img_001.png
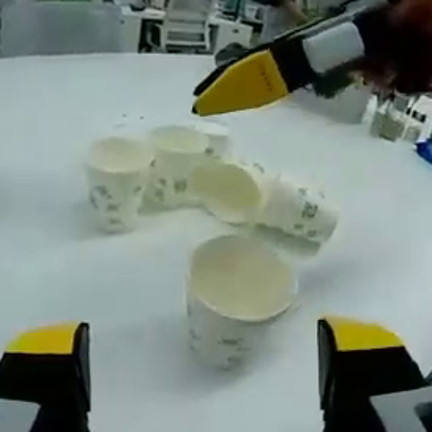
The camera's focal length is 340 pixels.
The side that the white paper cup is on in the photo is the left.
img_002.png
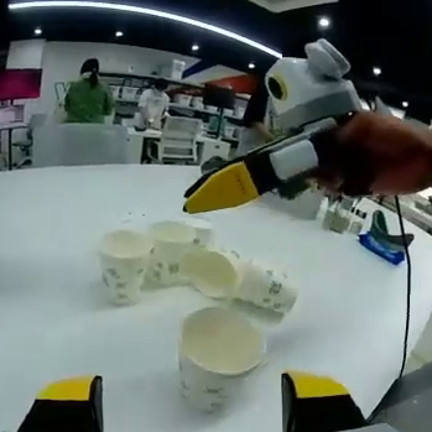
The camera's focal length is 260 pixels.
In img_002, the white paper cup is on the left.
